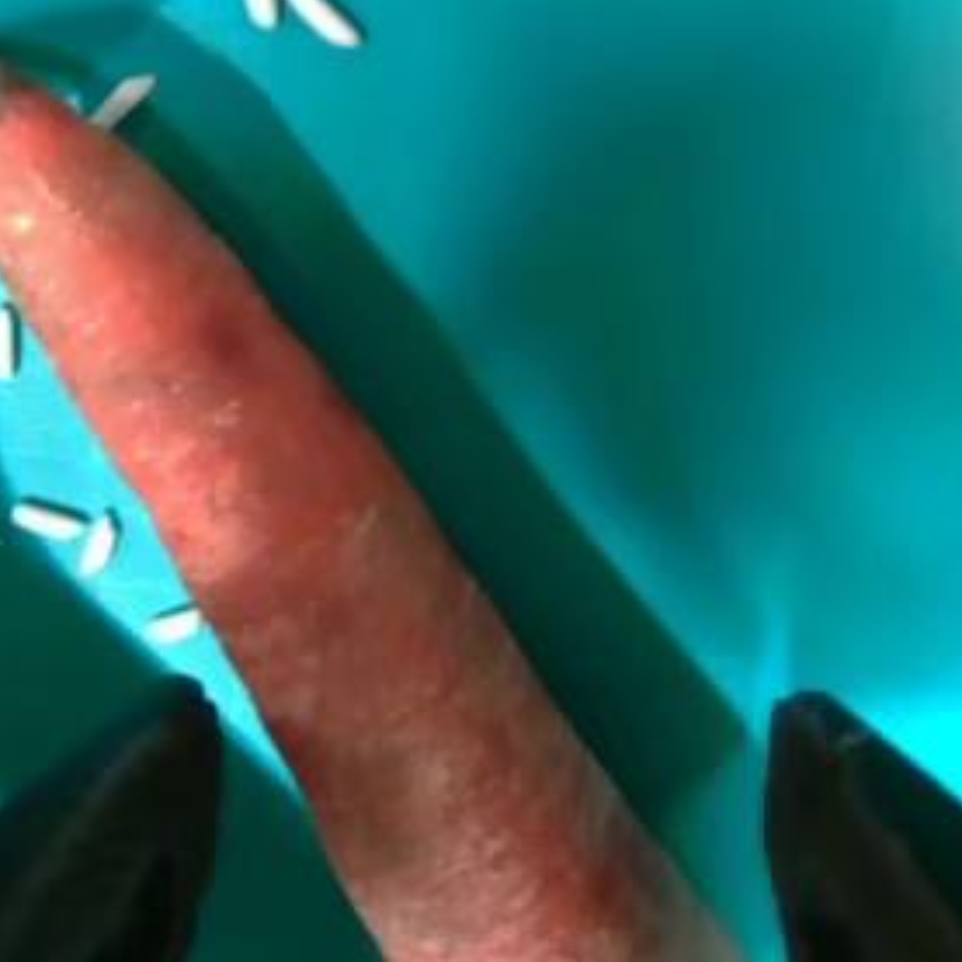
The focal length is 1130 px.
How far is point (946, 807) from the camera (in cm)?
7.2
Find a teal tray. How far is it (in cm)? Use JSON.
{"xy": [915, 227], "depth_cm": 8.9}
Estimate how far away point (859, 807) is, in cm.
7.3
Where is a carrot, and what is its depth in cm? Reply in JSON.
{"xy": [498, 856], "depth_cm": 8.8}
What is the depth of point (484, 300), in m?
0.093
